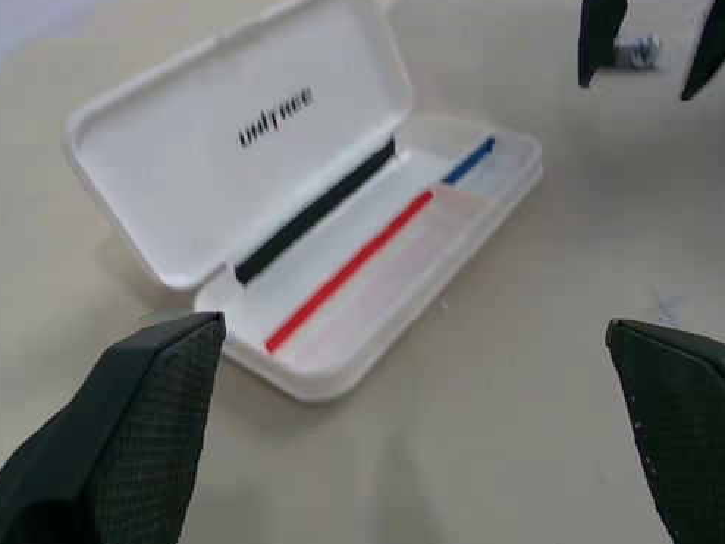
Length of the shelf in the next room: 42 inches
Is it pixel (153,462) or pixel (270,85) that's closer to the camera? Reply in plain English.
Pixel (153,462), I think.
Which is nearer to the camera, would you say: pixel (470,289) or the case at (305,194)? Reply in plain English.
Pixel (470,289), I think.
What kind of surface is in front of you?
A plain, pale beige surface
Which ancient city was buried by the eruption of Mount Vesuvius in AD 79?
Pompeii was buried by the eruption of Mount Vesuvius in AD 79.
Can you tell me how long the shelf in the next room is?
The shelf in the next room is 42 inches long.
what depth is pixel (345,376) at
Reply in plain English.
Roughly 21.5 centimeters.
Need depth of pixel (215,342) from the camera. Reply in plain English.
It's 10.3 centimeters away.
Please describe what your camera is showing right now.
An open white case with black, red and blue strips inside lies on a pale surface, with dark gripper jaws at the edges of the view.
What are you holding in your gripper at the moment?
Nothing
